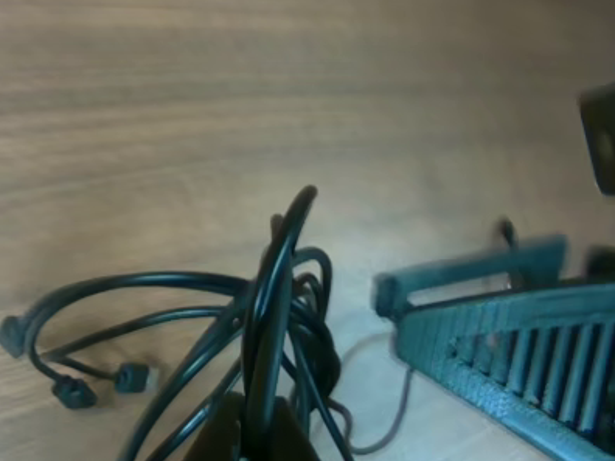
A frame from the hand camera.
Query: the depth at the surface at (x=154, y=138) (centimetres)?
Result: 29.8 centimetres or so.
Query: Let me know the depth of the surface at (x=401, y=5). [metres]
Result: About 0.448 metres from the camera.
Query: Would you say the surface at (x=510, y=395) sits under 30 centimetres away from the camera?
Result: yes
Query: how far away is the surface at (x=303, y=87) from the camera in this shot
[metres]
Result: I'd say 0.368 metres.
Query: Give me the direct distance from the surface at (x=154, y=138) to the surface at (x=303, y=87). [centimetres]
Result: Estimated: 12.3 centimetres.
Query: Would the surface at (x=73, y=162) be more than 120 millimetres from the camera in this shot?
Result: yes
